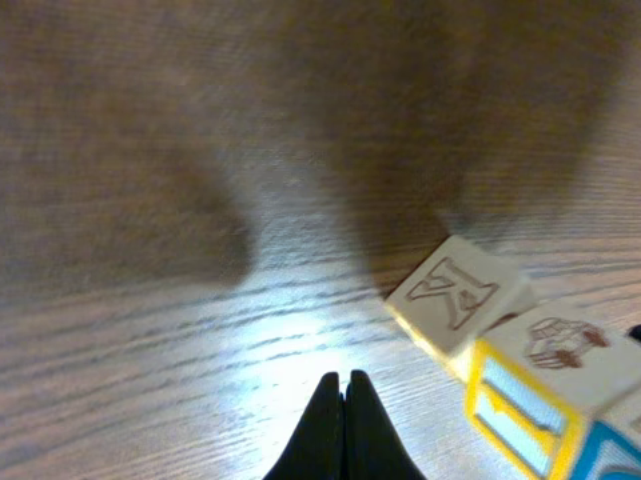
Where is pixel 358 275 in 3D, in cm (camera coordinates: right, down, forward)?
(1.1, 1.0, 12.2)

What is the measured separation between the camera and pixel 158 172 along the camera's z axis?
0.085 metres

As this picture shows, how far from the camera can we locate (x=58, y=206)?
0.262ft

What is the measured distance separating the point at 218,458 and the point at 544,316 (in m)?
0.099

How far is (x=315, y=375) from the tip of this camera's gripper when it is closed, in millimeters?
36

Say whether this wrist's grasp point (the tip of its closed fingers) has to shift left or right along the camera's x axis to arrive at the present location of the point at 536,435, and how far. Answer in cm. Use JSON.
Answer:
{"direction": "right", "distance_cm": 4.4}

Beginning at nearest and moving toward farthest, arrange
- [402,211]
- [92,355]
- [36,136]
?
[36,136], [92,355], [402,211]

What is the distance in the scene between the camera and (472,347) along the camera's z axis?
11.1 centimetres

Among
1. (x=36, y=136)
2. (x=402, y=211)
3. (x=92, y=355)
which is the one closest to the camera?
(x=36, y=136)

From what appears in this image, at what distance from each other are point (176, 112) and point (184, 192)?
16 millimetres

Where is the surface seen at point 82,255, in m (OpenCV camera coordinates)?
(-0.045, 0.003, 0.085)

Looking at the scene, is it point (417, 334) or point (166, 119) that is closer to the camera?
point (166, 119)

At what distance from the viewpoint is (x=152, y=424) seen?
10.9 centimetres

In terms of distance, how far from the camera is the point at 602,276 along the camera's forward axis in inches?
7.87

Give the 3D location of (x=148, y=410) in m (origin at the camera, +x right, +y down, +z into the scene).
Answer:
(-0.041, 0.041, 0.107)

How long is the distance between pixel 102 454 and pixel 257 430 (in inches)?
1.58

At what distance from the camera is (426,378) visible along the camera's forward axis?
0.160 m

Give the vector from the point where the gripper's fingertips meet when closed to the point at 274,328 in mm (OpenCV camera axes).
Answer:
(-17, -11, 20)

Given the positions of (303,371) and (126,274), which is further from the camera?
(303,371)

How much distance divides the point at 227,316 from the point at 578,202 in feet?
0.456

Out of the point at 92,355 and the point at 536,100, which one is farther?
the point at 536,100

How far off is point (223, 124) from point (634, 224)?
0.654 feet

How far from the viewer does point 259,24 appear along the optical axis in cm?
8.3

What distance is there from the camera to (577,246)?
0.576ft

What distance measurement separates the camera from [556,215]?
0.518 feet

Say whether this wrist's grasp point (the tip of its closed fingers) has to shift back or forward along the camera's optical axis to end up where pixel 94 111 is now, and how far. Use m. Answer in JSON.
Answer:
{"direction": "back", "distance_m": 0.019}

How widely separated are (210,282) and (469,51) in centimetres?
8.6
